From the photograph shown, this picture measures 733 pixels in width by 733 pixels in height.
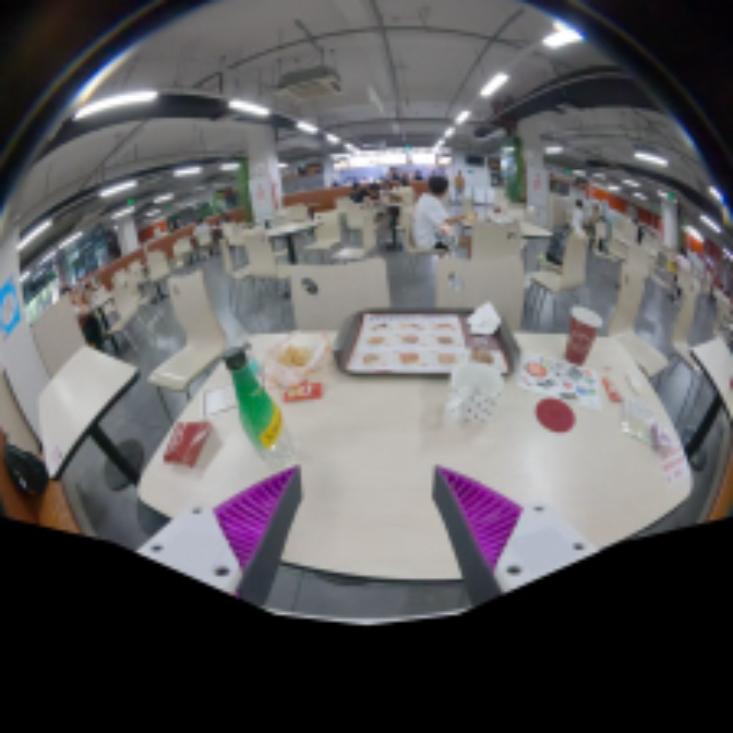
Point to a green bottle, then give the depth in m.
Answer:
[253,400], 0.358 m

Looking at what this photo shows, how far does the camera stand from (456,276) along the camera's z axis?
0.901 meters

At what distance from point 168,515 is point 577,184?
324.03 inches

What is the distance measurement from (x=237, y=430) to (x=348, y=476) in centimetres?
25.6

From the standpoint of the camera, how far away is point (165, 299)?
3.869 meters

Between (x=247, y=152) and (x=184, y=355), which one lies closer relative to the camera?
(x=184, y=355)

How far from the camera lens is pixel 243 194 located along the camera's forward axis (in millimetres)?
5800

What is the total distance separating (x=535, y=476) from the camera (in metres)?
0.380

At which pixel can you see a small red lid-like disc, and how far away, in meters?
(554, 413), 0.475 meters

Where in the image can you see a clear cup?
(479,384)

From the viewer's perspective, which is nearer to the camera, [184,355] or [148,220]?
[184,355]

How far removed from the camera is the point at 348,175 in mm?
6114

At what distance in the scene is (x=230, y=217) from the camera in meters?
6.058

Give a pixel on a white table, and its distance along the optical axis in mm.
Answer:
(368,443), 481 mm

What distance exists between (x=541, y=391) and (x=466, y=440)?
22.6 centimetres

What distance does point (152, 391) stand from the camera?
6.175ft

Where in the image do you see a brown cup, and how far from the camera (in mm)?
(584,332), 520 mm

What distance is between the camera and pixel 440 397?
0.555 metres

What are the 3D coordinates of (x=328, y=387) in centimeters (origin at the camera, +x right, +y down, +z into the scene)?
(-8.6, 5.0, 61.5)

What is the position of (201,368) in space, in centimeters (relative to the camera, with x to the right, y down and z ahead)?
(-81.7, 1.6, 122.9)

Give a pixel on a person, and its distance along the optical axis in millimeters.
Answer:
[427, 217], 2293 millimeters

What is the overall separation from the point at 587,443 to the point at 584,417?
7.1 cm

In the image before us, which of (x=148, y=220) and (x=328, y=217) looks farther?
(x=148, y=220)
